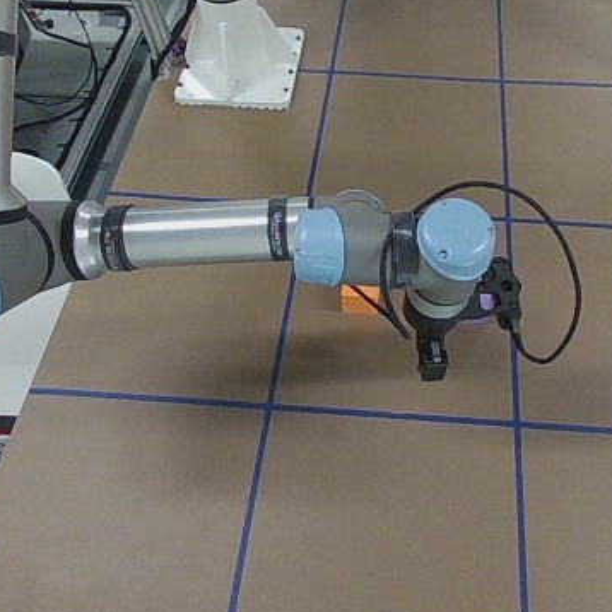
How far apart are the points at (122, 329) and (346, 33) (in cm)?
88.0
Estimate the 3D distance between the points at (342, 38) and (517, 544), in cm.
116.3
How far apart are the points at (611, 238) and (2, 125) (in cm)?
100.4
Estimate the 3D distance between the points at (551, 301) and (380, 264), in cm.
60.9
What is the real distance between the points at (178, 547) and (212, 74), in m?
0.980
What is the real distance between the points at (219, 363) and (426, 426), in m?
0.360
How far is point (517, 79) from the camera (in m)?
1.463
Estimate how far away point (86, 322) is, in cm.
110.1
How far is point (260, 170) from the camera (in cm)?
130.3
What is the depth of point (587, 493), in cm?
94.4
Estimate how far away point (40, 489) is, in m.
0.945
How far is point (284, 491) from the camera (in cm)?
94.6
